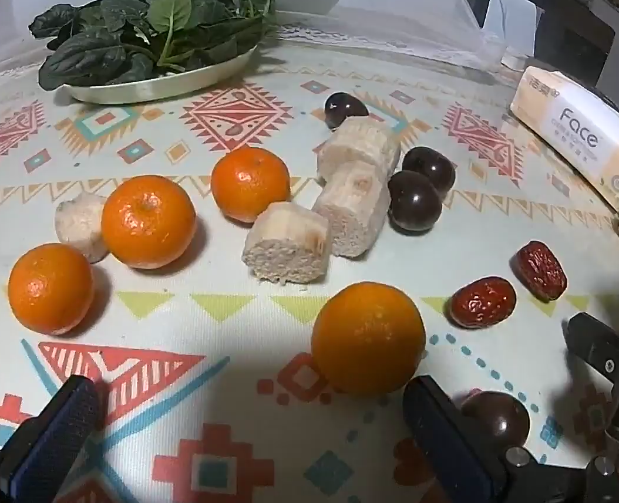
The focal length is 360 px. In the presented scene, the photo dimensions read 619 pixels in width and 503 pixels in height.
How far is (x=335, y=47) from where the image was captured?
0.318m

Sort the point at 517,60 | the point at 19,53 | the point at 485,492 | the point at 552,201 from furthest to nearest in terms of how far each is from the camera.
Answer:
the point at 517,60
the point at 19,53
the point at 552,201
the point at 485,492

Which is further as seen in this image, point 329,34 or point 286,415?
point 329,34

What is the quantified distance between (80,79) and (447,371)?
0.888 ft

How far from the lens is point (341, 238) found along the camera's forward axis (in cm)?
14.1

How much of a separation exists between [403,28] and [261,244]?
0.326 m

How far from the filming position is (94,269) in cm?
13.1

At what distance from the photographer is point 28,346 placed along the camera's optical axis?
10.4cm

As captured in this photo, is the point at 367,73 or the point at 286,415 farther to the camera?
the point at 367,73

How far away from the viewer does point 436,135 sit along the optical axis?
0.231 metres

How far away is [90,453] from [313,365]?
3.21 inches

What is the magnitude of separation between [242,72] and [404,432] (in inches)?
10.70

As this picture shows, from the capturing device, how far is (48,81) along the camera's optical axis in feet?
0.650

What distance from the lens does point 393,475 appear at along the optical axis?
98mm

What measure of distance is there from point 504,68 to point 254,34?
0.373 metres

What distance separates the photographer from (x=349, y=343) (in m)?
0.098

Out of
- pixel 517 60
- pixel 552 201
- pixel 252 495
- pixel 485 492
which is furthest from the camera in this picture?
pixel 517 60

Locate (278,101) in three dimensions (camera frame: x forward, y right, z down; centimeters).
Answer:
(23.4, -1.8, -10.4)

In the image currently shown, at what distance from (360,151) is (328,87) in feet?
0.451

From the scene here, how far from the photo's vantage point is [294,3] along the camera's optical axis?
0.288 metres

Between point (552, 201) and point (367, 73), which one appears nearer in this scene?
point (552, 201)

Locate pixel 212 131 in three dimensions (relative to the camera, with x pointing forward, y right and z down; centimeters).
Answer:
(20.1, -5.5, -7.2)

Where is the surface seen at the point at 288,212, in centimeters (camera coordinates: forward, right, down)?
(11.9, -0.7, -1.3)
